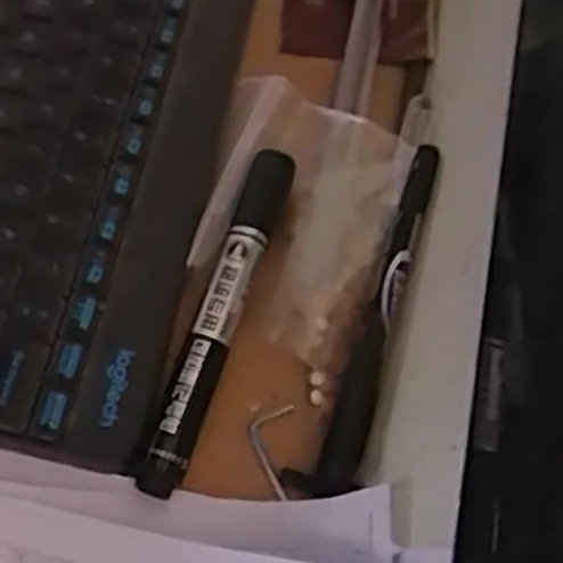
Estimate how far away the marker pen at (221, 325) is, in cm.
32.3
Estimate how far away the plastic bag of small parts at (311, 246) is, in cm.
34.8
